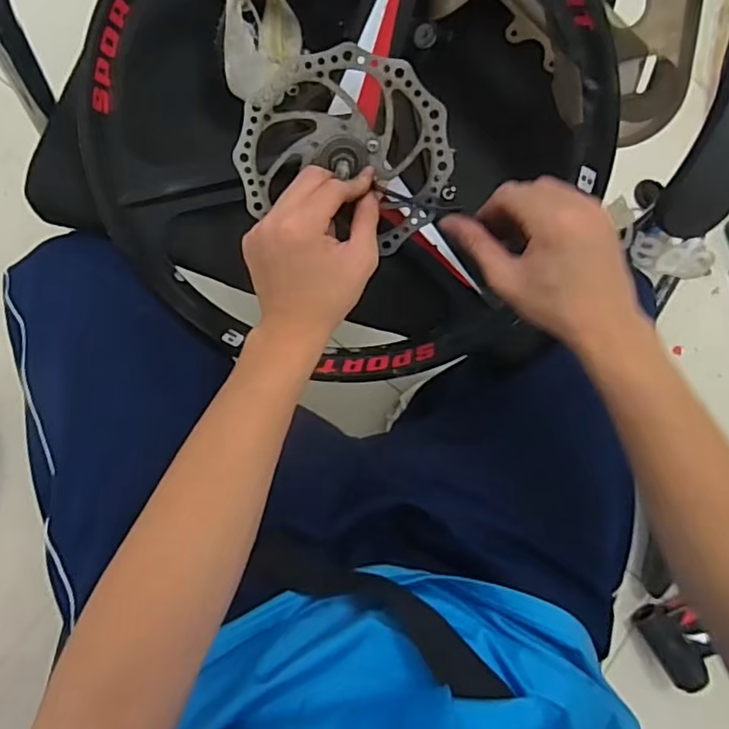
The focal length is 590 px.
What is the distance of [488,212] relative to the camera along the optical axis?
0.402m

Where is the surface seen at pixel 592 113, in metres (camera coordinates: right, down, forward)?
(0.175, -0.195, 0.446)

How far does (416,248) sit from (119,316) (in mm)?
259

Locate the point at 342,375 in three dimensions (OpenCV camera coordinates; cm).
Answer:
(-2.2, 0.8, 55.3)

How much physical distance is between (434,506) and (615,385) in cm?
18.3

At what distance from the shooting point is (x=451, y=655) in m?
0.399

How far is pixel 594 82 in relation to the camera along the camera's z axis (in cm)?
43.0

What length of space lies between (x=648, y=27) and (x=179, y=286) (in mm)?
436

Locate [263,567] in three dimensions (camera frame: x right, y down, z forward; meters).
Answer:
(-0.079, 0.152, 0.471)

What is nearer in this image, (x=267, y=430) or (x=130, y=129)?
(x=267, y=430)

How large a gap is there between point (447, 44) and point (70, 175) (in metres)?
0.368

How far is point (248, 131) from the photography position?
1.312 feet

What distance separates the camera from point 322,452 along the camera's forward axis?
0.536m

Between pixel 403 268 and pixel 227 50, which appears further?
pixel 403 268

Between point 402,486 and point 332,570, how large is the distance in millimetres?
86

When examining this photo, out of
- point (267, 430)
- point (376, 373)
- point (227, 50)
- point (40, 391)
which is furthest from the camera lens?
point (376, 373)

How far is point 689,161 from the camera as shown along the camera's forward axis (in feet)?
1.290

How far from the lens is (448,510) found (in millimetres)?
496

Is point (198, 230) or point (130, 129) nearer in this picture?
point (130, 129)

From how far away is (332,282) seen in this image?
0.390 m

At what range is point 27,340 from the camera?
0.466 m

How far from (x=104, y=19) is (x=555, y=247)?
357 mm

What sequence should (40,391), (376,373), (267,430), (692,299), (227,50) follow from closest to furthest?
(267,430), (227,50), (40,391), (376,373), (692,299)
